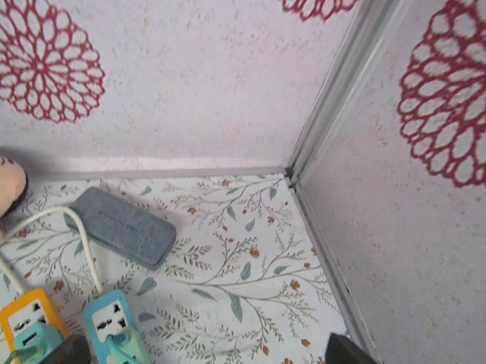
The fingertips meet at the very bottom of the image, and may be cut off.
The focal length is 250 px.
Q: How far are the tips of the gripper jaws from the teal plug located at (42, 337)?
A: 0.225 m
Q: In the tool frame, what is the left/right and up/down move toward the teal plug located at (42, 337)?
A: left: 0.162 m and down: 0.123 m
